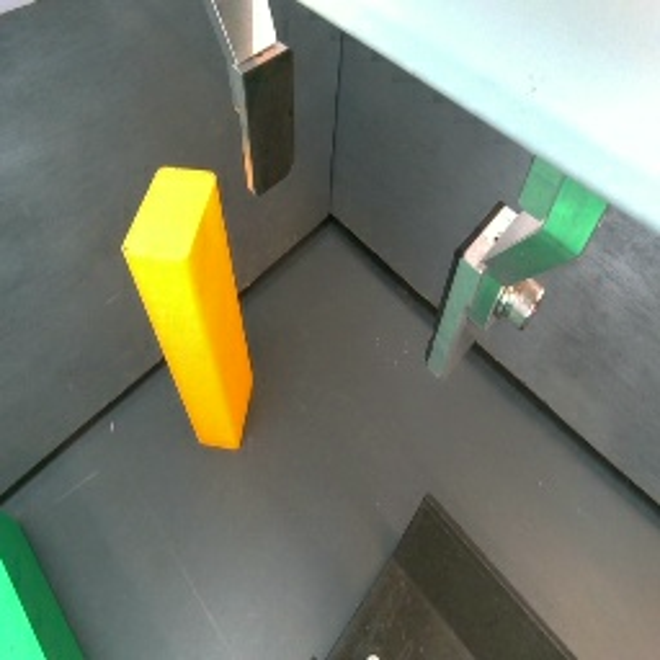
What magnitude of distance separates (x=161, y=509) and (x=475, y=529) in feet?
0.717

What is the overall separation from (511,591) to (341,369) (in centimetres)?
16.7

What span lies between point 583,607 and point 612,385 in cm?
11.6

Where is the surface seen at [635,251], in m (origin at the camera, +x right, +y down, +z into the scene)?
(0.220, -0.043, 0.280)

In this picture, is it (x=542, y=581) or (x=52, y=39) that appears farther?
(x=52, y=39)

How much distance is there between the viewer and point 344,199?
0.405m

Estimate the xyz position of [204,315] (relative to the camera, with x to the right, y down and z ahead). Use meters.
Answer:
(-0.061, -0.007, 0.211)

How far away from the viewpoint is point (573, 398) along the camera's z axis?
0.983 ft

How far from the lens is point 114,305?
310 millimetres

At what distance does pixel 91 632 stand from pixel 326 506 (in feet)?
0.514

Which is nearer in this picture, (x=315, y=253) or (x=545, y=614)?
(x=545, y=614)

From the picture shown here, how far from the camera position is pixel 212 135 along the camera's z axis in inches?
13.64

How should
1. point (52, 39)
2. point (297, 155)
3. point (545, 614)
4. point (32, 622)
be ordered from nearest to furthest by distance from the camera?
point (32, 622), point (545, 614), point (52, 39), point (297, 155)

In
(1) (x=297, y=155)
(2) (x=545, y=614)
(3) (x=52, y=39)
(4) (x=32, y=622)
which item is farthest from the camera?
(1) (x=297, y=155)

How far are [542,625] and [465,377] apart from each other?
0.482 feet

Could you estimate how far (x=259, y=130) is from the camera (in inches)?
6.06

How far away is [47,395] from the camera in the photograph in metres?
0.288

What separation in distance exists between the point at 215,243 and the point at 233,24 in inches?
3.74

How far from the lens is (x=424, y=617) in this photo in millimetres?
244

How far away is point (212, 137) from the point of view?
34.6 cm

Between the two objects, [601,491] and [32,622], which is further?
[601,491]

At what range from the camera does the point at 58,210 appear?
0.289 meters

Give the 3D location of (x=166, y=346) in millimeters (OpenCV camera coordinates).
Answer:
(-87, 6, 226)
